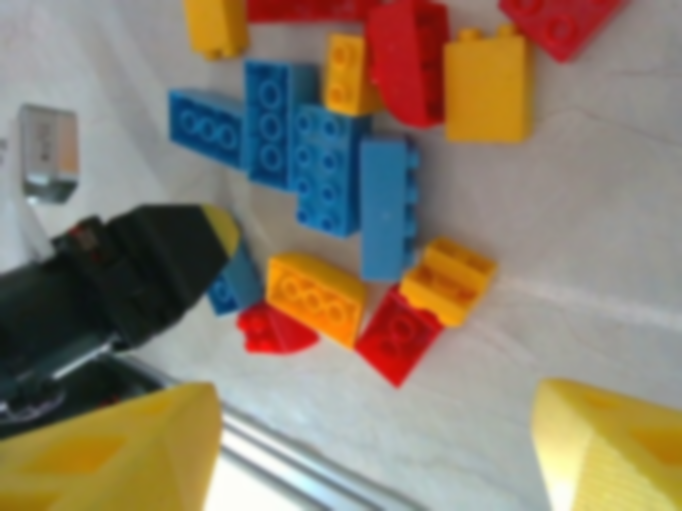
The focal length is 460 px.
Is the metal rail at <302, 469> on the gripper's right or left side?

Left.

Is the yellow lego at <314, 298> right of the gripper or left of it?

Left.

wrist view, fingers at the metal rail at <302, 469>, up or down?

Down.

